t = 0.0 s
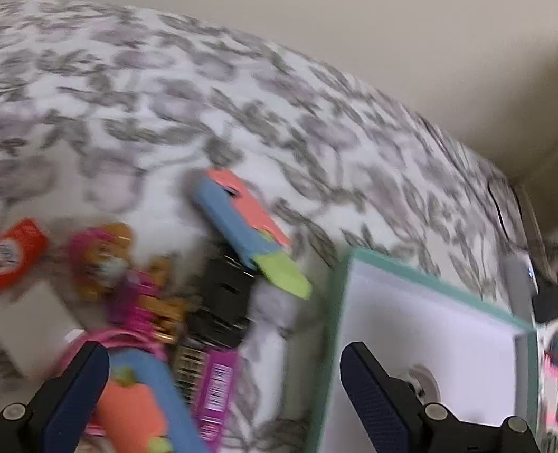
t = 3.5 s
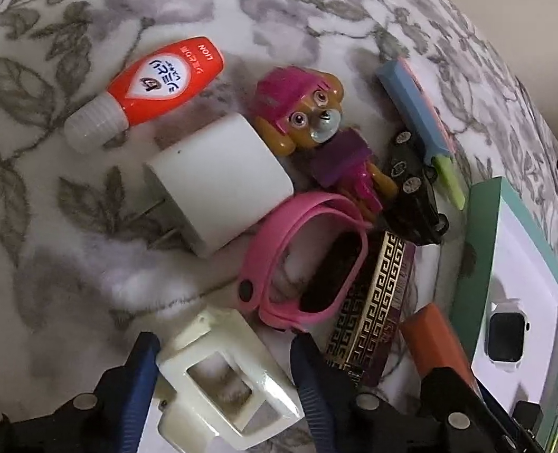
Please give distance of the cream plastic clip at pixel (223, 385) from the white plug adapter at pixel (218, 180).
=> 7.7 cm.
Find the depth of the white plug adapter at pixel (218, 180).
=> 11.4 cm.
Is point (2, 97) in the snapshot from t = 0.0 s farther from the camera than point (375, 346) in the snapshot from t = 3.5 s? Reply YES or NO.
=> YES.
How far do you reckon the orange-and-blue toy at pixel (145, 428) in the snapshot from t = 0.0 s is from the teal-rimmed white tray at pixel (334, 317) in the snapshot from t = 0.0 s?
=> 13.2 cm.
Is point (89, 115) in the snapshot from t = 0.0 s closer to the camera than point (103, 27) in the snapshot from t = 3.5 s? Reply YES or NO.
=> NO.
